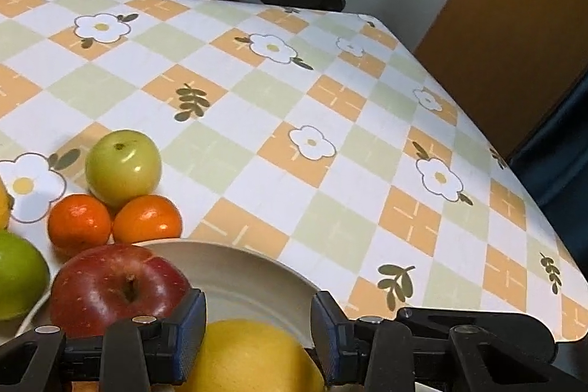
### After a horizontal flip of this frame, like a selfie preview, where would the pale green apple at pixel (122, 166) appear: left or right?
Right.

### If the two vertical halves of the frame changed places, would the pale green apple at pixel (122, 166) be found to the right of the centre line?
Yes.

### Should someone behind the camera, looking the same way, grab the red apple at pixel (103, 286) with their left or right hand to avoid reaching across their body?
Left.

